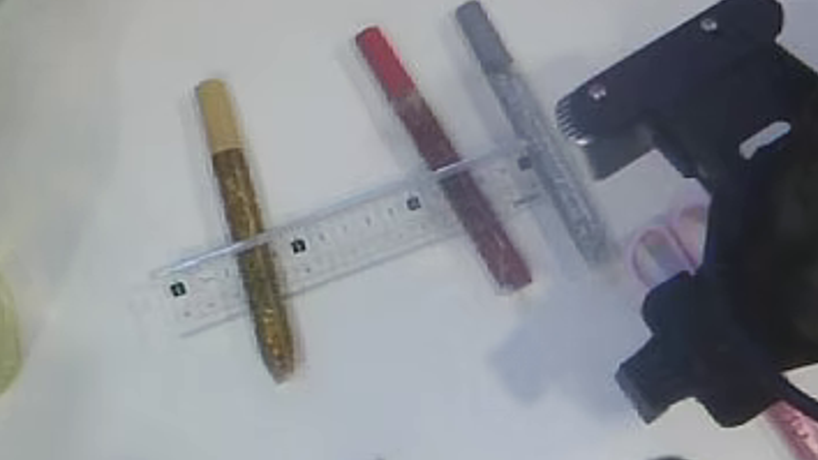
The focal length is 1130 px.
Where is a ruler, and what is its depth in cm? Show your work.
Position in the image: (398, 218)
Opposite edges: (160, 304), (536, 174)
Apparent size = √((536 − 160)² + (304 − 174)²) = 398 px
Physical size ≈ 16.3 cm
Depth = focal length × physical size / apparent size = 1130 × 16.3 / 398 = 46.3 cm
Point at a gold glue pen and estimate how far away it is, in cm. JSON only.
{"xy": [213, 98], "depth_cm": 47.7}
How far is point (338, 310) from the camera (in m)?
0.467
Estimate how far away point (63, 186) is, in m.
0.472
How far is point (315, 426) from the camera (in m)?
0.456
